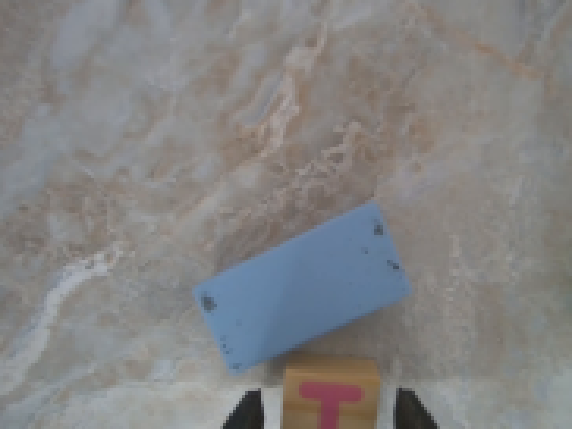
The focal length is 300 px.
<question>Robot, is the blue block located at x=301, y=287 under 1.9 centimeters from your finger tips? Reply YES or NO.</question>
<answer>NO</answer>
